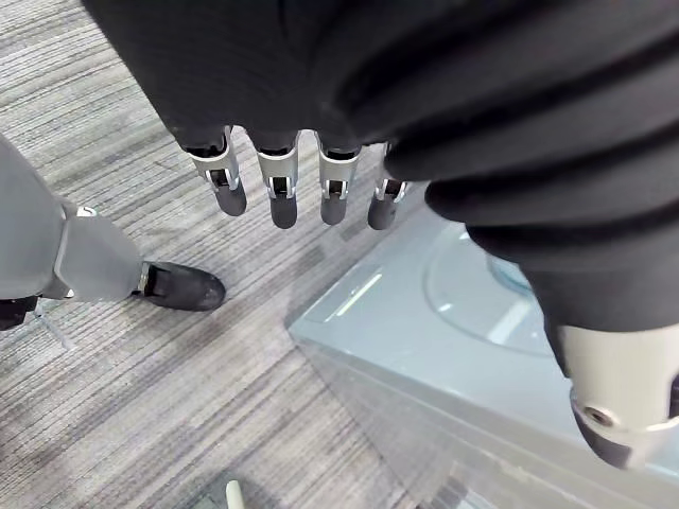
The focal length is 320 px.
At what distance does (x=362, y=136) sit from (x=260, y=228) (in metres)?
0.58

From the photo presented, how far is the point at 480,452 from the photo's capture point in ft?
0.78

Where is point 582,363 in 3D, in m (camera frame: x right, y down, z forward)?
(0.050, 0.021, 0.068)

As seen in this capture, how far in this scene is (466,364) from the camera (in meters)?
0.22

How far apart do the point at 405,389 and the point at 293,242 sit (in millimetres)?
421

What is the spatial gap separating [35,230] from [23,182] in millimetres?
29

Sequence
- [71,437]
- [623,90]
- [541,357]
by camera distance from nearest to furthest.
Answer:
1. [623,90]
2. [541,357]
3. [71,437]

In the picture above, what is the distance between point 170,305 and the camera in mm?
522

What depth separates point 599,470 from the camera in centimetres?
14.7

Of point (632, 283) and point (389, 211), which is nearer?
point (632, 283)

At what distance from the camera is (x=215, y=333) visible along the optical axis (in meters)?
0.57

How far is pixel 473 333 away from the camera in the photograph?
0.772ft

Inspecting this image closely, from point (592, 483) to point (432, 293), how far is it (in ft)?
0.60

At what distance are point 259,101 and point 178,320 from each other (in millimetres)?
578

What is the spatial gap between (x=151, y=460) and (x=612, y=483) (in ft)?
2.07

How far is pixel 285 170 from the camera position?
0.460 ft

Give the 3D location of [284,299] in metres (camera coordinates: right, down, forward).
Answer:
(-0.122, 0.071, 0.621)

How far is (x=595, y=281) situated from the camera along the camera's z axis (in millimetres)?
45

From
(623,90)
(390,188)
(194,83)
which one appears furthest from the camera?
(390,188)

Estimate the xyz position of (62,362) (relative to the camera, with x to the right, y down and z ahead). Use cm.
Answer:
(-44.4, 15.4, 49.3)

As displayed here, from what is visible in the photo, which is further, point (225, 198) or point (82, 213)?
point (82, 213)

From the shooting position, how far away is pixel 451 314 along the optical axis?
0.27m

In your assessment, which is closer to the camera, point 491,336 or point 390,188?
point 390,188
